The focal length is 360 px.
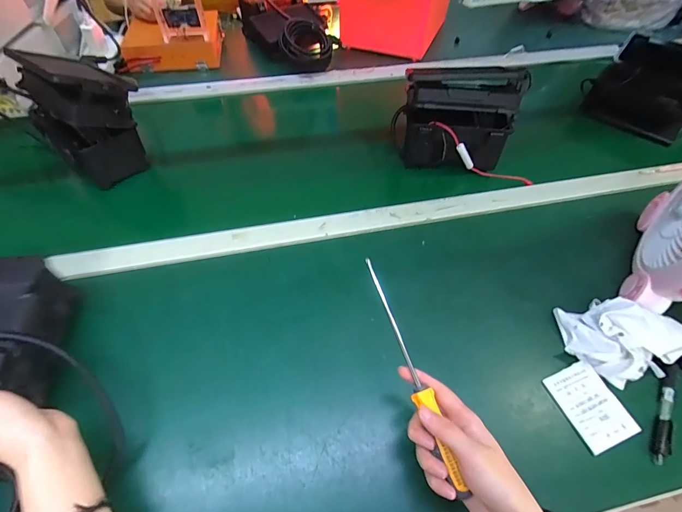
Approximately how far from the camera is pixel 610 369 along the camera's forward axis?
42.1 cm

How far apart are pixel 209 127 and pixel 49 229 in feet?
1.61

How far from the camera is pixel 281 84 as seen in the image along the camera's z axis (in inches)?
31.94

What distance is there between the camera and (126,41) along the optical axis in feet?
2.63

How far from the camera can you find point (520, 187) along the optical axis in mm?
619

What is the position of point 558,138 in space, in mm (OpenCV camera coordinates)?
(509, -274, 845)

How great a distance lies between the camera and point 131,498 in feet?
1.17

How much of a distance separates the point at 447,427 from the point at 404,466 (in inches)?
4.08

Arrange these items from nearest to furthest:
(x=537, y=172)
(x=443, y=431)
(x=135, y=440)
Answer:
(x=443, y=431)
(x=135, y=440)
(x=537, y=172)

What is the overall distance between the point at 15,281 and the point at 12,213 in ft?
2.17

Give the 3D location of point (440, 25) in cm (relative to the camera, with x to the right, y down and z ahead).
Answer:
(25.9, -60.0, 93.9)

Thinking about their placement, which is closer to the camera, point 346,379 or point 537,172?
point 346,379

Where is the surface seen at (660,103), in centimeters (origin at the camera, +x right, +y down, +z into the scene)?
(66.0, -31.4, 74.4)

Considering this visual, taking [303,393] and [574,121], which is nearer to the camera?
[303,393]

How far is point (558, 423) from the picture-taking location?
1.462 ft

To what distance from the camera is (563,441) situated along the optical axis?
0.45 m

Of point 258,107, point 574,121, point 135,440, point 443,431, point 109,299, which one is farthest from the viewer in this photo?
point 258,107

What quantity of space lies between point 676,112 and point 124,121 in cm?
100.9

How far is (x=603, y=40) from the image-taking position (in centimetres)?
103.4

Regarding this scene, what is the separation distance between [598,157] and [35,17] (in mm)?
1168

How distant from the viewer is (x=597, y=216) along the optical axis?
573 mm

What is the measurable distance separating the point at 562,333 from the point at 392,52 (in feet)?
2.50
